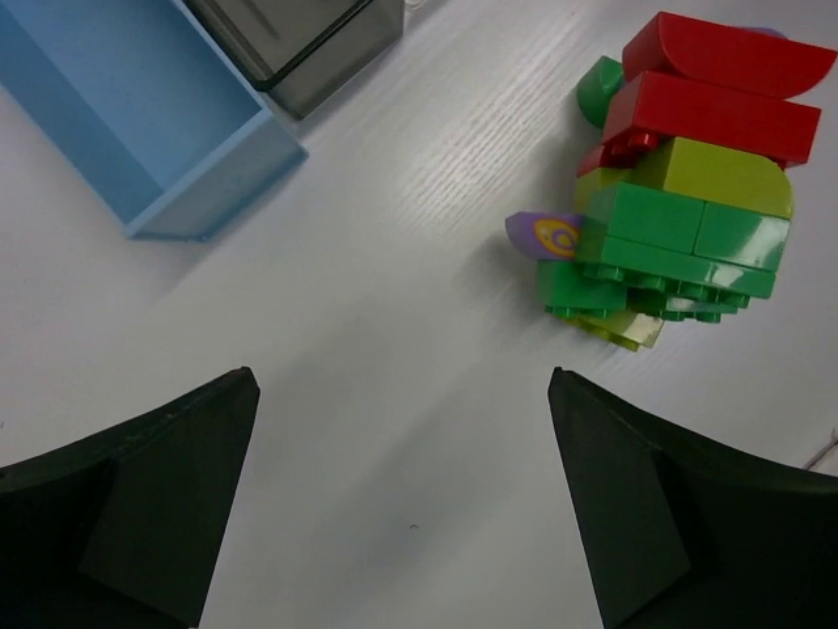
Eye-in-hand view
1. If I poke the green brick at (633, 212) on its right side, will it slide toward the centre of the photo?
yes
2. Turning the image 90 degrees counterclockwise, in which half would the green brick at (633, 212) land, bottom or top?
top
